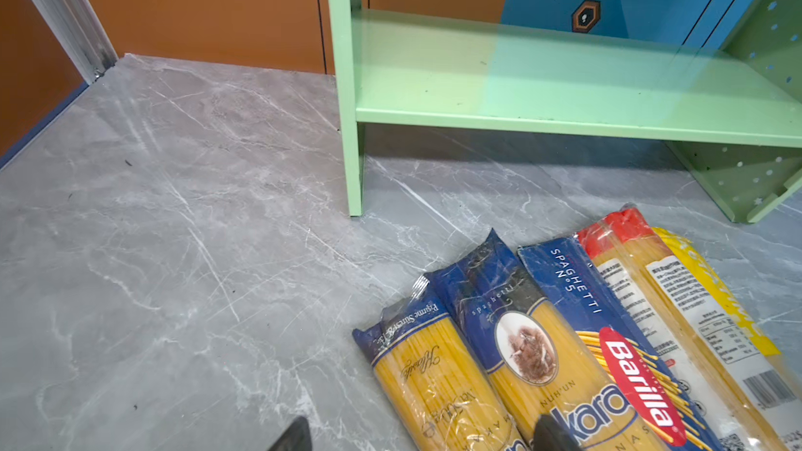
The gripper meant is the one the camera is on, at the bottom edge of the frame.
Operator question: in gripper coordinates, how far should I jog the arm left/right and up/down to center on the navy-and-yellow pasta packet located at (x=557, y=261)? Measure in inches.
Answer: Move the gripper 5.1 inches to the right and 2.4 inches down.
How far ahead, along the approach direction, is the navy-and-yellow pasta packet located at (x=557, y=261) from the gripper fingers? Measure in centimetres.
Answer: The navy-and-yellow pasta packet located at (x=557, y=261): 20.8 centimetres.
